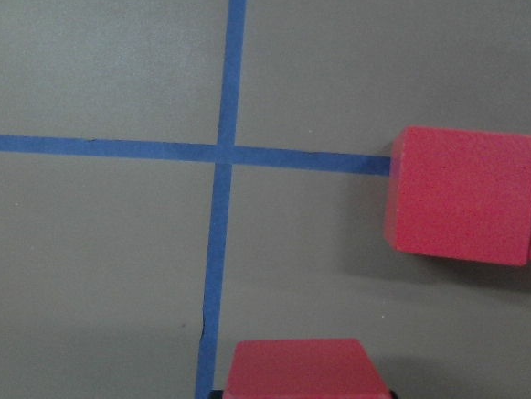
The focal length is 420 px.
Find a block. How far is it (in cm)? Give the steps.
Position in the image: (460, 202)
Opposite edges: (455, 258), (467, 131)
Size in pixels = √((467 − 455)² + (258 − 131)²) = 128 px
Physical size ≈ 5.0 cm
Depth = focal length × physical size ÷ size in pixels = 420 × 5.0 ÷ 128 = 16.4 cm
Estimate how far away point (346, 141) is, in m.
0.223
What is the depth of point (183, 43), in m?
0.240
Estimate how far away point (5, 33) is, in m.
0.261
